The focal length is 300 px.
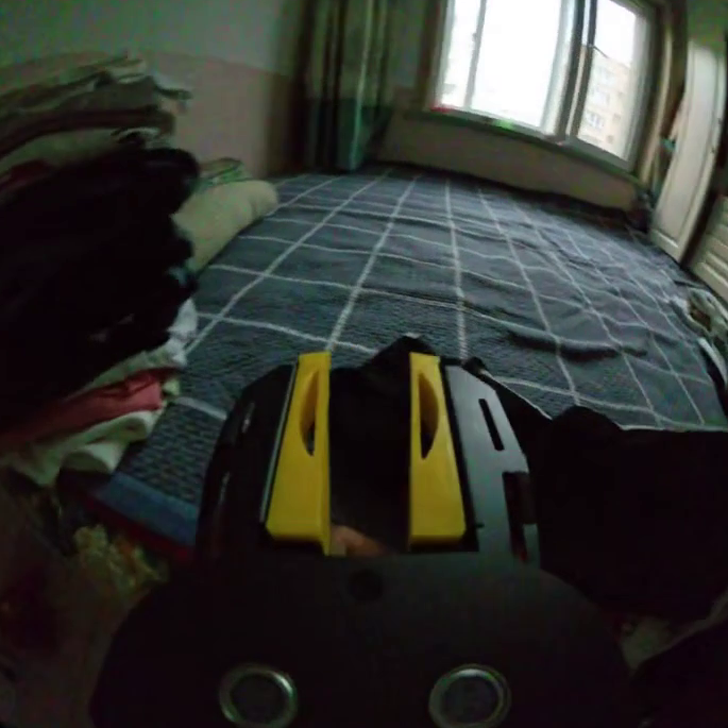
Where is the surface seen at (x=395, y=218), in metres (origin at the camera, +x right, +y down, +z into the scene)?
(0.125, -0.576, 1.105)

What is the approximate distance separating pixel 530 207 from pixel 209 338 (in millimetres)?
2081

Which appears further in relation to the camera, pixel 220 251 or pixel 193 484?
pixel 220 251

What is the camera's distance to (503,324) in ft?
2.000

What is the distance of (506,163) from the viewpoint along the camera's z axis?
1905mm

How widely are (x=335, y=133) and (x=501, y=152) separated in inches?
50.93

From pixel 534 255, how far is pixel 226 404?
1.129 metres

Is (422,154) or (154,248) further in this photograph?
(422,154)

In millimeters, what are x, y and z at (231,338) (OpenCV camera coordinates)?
(-237, -45, 505)

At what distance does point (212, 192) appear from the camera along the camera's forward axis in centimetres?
75.2

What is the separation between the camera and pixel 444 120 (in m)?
1.820

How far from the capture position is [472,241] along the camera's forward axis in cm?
99.2

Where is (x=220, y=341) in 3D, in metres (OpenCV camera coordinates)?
(-0.253, -0.038, 0.495)

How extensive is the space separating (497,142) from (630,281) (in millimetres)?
1590

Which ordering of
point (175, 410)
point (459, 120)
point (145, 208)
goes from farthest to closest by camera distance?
point (459, 120) → point (175, 410) → point (145, 208)

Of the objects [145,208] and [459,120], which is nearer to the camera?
[145,208]

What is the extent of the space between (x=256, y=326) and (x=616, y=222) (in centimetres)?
281.7

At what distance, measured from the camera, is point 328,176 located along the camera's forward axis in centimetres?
173.7

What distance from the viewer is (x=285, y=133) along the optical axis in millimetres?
1712

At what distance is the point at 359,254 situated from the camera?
2.649ft

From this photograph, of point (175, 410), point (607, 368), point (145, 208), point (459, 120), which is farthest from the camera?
point (459, 120)

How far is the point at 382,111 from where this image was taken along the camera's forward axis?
1786 millimetres

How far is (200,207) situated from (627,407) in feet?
3.707
